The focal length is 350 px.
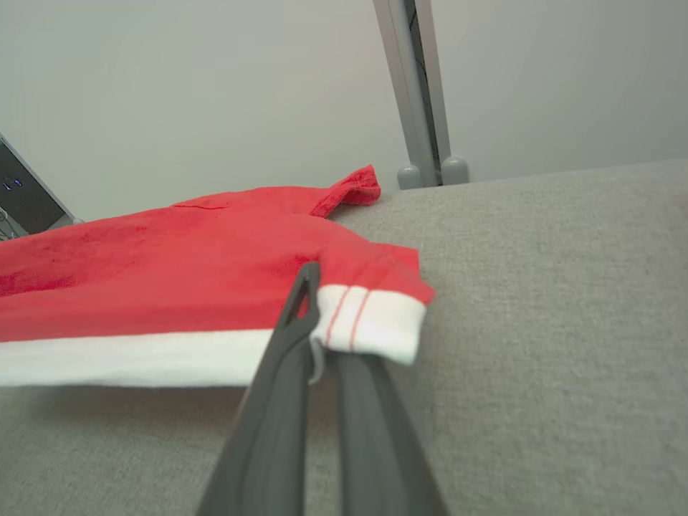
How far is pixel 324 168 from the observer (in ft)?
2.078

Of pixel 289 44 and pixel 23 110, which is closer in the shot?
pixel 289 44

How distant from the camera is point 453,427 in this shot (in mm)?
140

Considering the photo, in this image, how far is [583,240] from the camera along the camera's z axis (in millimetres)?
200

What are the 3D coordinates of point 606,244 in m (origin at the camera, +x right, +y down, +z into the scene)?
(0.142, -0.007, 0.192)

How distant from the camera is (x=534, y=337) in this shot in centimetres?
16.1

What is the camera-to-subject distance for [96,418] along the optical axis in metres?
0.196

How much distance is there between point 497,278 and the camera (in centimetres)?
19.4

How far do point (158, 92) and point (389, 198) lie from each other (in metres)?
0.556

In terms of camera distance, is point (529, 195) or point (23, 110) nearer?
point (529, 195)

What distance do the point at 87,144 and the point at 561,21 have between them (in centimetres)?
92.1

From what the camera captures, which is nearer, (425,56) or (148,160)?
(425,56)

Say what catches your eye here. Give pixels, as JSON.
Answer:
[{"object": "garment", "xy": [158, 272]}]

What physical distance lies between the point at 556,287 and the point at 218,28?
1.903 ft

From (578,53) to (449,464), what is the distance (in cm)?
50.5

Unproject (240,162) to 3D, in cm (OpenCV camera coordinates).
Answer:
(-20.3, -18.9, 67.6)

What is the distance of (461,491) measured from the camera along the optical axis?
4.87 inches

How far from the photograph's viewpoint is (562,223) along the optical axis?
21.7 centimetres
